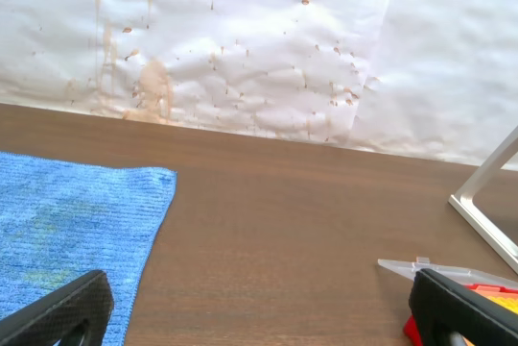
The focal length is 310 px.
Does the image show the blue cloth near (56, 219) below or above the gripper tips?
Above.
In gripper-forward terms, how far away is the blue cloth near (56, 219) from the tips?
195 millimeters.
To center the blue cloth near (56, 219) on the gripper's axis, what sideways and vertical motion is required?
Left 229 millimeters; down 121 millimeters.
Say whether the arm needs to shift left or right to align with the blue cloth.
Left.
